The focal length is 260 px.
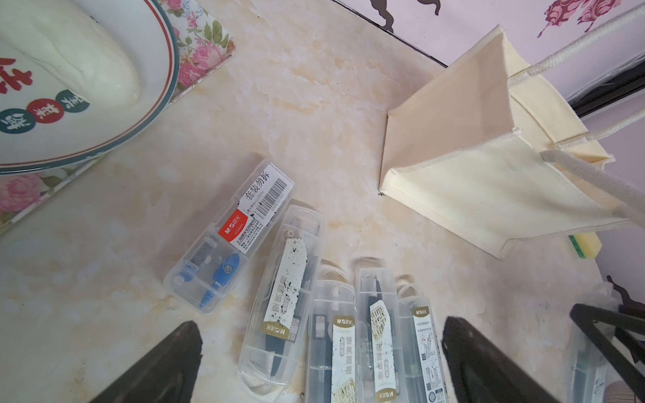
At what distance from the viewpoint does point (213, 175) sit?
225 millimetres

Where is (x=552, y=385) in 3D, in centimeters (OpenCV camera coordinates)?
(30.7, 23.1, 35.9)

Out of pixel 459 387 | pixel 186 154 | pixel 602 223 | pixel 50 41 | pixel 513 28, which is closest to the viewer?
pixel 459 387

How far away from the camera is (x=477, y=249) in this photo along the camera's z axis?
0.373 metres

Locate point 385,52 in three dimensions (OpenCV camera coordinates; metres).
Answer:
(0.102, -0.229, 0.415)

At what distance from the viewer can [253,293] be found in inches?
8.46

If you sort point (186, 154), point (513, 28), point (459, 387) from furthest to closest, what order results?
point (513, 28), point (186, 154), point (459, 387)

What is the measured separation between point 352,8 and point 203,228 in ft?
1.409

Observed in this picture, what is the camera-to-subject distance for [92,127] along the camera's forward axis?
179 millimetres

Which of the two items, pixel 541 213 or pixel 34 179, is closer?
pixel 34 179

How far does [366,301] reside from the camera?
0.810ft

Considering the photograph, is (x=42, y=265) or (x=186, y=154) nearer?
(x=42, y=265)

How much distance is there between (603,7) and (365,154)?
56.1 cm

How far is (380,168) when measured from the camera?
32.8 cm

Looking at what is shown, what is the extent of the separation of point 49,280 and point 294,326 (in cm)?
16.0

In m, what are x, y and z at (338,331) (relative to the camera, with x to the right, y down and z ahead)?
(0.013, 0.101, 0.220)

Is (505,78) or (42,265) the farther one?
(505,78)

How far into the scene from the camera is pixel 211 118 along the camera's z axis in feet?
0.785

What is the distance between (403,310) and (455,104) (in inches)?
7.87

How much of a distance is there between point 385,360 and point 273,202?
16.2 cm

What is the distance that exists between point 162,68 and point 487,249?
1.444ft

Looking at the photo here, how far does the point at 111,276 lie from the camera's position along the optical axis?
0.566 feet

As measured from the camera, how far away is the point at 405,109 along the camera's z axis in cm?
33.8
